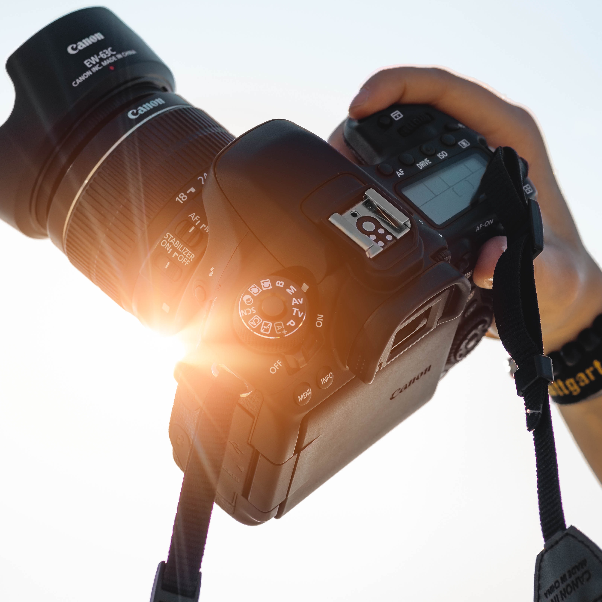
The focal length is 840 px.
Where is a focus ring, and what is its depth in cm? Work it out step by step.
Pixel: (137, 194)
Opposite edges: (83, 273), (196, 108)
Span in pixels = √((196 − 83)² + (273 − 108)²) = 200 px
Real span ≈ 7.5 cm
Distance = focal length × real span / span in pixels = 840 × 7.5 / 200 = 31.5 cm
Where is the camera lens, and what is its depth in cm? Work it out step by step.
Pixel: (95, 150)
Opposite edges: (62, 17), (129, 308)
Span in pixels = √((129 − 62)² + (308 − 17)²) = 299 px
Real span ≈ 11.8 cm
Distance = focal length × real span / span in pixels = 840 × 11.8 / 299 = 33.2 cm
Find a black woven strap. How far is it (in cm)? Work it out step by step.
Pixel: (525, 321)
Opposite edges: (501, 148), (552, 534)
Span in pixels = √((552 − 501)² + (534 − 148)²) = 389 px
Real span ≈ 11.1 cm
Distance = focal length × real span / span in pixels = 840 × 11.1 / 389 = 24.0 cm
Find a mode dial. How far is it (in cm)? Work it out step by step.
Pixel: (272, 315)
Opposite edges: (258, 351), (286, 276)
Span in pixels = √((286 − 258)² + (351 − 276)²) = 80 px
Real span ≈ 2.1 cm
Distance = focal length × real span / span in pixels = 840 × 2.1 / 80 = 22.1 cm
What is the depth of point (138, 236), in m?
0.301
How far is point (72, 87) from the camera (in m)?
0.328
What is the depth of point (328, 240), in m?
0.228
